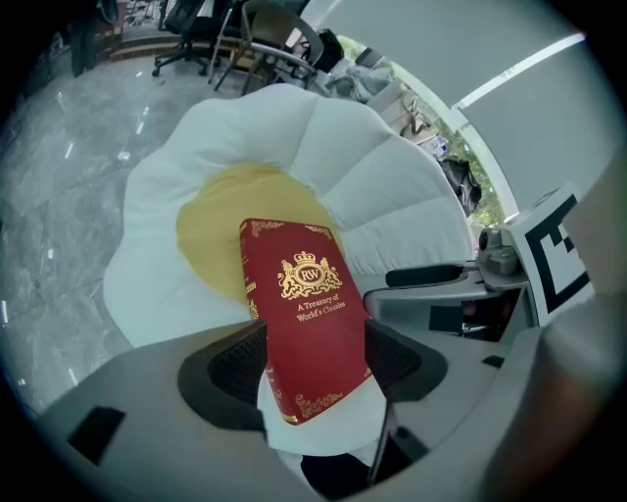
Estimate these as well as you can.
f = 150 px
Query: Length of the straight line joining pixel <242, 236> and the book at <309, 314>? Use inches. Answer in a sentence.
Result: Pixel <242, 236> and the book at <309, 314> sit about 5.6 inches from each other.
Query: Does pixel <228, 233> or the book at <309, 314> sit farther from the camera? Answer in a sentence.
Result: Looking at pixel <228, 233> and the book at <309, 314>, the one further back is pixel <228, 233>.
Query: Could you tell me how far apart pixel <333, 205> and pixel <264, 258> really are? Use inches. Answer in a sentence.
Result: Pixel <333, 205> and pixel <264, 258> are 11.0 inches apart.
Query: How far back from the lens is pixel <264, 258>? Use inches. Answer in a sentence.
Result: The depth at pixel <264, 258> is 7.5 inches.
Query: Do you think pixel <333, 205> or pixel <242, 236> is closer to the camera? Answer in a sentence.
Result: When pixel <333, 205> and pixel <242, 236> are compared by distance to the camera, the closer is pixel <242, 236>.
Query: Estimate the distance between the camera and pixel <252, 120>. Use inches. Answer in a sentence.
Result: The range from the camera to pixel <252, 120> is 10.5 inches.
